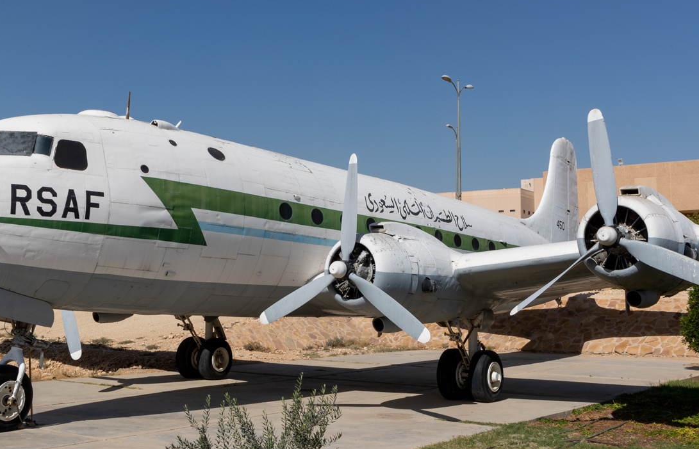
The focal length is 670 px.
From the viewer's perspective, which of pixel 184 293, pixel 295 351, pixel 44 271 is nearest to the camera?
pixel 44 271

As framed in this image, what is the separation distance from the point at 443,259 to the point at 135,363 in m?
9.76

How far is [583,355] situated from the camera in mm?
22484

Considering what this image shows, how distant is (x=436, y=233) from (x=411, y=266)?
3709mm

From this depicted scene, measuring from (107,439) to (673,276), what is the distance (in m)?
7.36

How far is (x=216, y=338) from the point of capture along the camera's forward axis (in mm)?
15014

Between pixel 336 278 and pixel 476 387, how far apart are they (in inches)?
150

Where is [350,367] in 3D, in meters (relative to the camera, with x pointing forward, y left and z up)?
(18.09, -0.03, -3.84)

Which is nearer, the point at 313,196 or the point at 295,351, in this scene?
the point at 313,196

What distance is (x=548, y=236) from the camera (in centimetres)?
1853

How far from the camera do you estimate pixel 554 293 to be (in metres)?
12.9

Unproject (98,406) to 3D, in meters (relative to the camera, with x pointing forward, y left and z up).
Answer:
(10.80, 4.13, -3.00)

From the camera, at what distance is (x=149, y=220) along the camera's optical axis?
30.8 feet

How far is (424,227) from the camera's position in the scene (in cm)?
1382

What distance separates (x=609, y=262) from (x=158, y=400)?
7.68 meters

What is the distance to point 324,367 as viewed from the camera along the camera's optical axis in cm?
1776

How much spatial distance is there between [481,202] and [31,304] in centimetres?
7249

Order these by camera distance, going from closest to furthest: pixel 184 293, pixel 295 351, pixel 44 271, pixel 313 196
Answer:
1. pixel 44 271
2. pixel 184 293
3. pixel 313 196
4. pixel 295 351

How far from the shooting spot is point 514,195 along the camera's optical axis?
76.5 metres

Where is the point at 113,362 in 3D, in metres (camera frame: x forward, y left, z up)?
(16.91, 6.08, -3.56)

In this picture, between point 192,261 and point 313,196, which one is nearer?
point 192,261

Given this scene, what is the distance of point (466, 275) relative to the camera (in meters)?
11.2

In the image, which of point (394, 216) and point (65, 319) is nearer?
point (65, 319)
